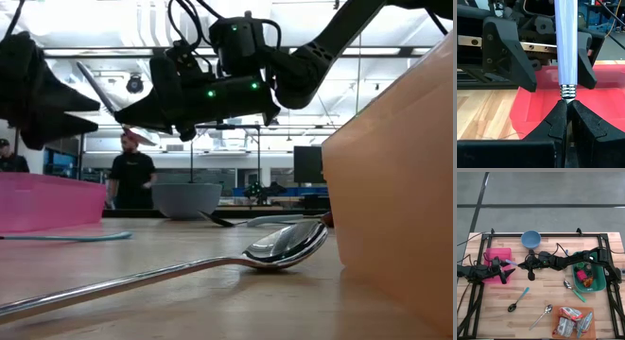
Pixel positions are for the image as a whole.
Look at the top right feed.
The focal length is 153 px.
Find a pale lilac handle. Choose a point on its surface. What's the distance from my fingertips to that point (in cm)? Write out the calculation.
Where the fingertips would meet: at (572, 108), depth ≈ 10.9 cm
Pale lilac handle: at (565, 42), depth ≈ 10.3 cm
Forward = object depth - fingertip depth = 10.3 - 10.9 = -0.6 cm
Right of the fingertips ≈ -0.5 cm
Down from the fingertips ≈ -4.6 cm
Total distance = sqrt(forward^2 + right^2 + down^2) = sqrt((-0.6)^2 + (-0.5)^2 + (-4.6)^2) = 4.7 cm
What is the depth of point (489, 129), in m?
0.285
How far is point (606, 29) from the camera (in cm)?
407.2
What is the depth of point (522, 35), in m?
0.175
